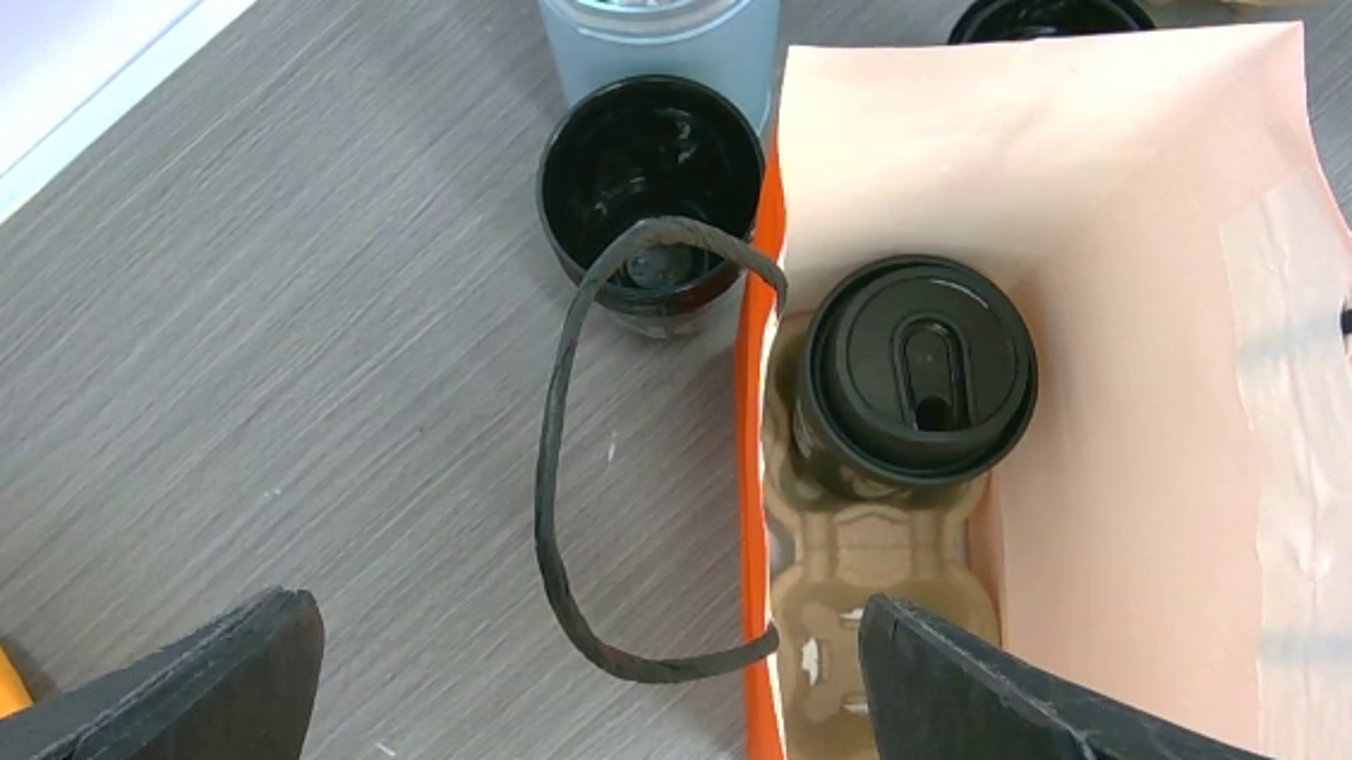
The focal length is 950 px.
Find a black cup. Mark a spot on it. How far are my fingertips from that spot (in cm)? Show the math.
Where the fingertips would meet: at (587, 609), depth ≈ 14.9 cm
Black cup: at (1034, 8), depth ≈ 41.0 cm
Forward = object depth − fingertip depth = 41.0 − 14.9 = 26.1 cm
Right of the fingertips ≈ 19.1 cm
Down from the fingertips ≈ -23.2 cm
Total distance = √(forward² + right² + down²) = √(26.1² + 19.1² + (-23.2)²) = 39.8 cm
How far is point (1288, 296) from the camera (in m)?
0.22
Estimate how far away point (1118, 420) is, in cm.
30.3
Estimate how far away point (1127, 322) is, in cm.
29.1
